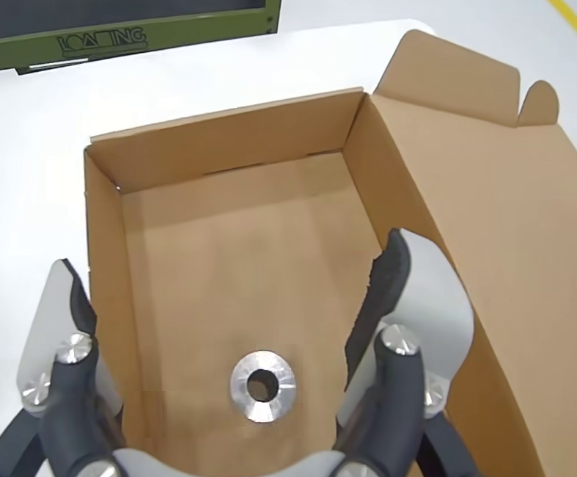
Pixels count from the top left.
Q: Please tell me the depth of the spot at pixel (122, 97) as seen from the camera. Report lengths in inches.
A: The spot at pixel (122, 97) has a depth from the camera of 13.3in.
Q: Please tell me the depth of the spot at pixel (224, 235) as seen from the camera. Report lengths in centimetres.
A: The distance between the lens and the spot at pixel (224, 235) is 28.5cm.
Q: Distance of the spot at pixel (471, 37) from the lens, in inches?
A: The camera is separated from the spot at pixel (471, 37) by 53.7in.
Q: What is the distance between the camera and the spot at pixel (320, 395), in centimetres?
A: Relative to the camera, the spot at pixel (320, 395) sits at a depth of 24.2cm.
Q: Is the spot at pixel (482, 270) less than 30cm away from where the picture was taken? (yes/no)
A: yes
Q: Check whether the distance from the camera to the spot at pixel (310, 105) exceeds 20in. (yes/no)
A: no
